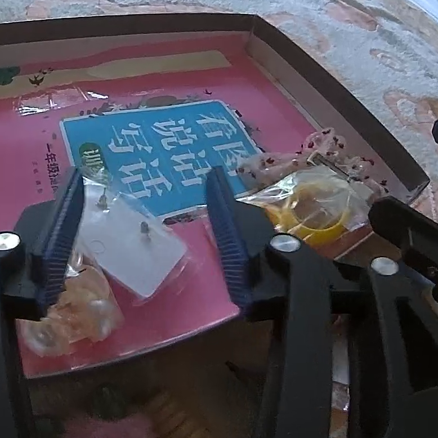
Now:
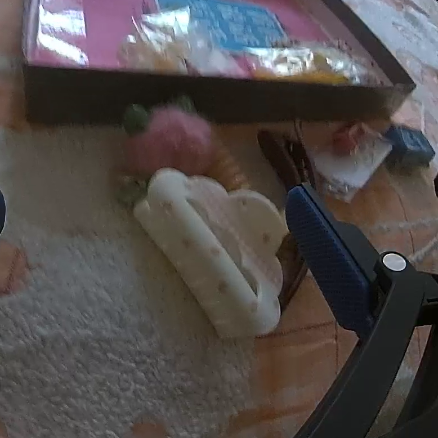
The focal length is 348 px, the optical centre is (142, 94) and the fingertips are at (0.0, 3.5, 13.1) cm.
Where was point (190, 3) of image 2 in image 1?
[115, 133]
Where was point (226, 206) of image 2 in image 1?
out of view
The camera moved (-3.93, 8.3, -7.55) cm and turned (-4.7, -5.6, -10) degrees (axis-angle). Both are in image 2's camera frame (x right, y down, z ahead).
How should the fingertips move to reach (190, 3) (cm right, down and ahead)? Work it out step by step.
In image 1: (115, 133)
Lens distortion: small
With the camera's turn undone = (115, 133) rotated by (4.7, 5.6, 10) degrees = (145, 102)
Shift in y = 102 - 3 = 99 px
Pixels from centre = 102 - 94 = 8 px
Depth = (focal length × move down - pixels from centre × move ahead) / shift = (348 × 8.3 - 8 × (-7.55)) / 99 = (2888.4 - (-60.4)) / 99 = 2948.8 / 99 = 29.8 cm
Right of the camera ≈ 4.2 cm
Down from the camera ≈ -8.0 cm
From the fingertips = (right, down, depth) - fingertips = (4.2, -8.0, 29.8) - (0.0, 3.5, 13.1) = (4.2, -11.5, 16.7) cm
Between the fingers? no
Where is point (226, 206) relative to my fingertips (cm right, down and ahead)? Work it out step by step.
In image 1: out of view, so can't triangulate
Estimated depth ≈ 13.1 cm
Right of the camera ≈ 3.3 cm
Down from the camera ≈ 4.5 cm
From the fingertips = (right, down, depth) - fingertips = (3.3, 4.5, 13.1) - (0.0, 3.5, 13.1) = (3.3, 1.0, 0.0) cm
Between the fingers? maybe
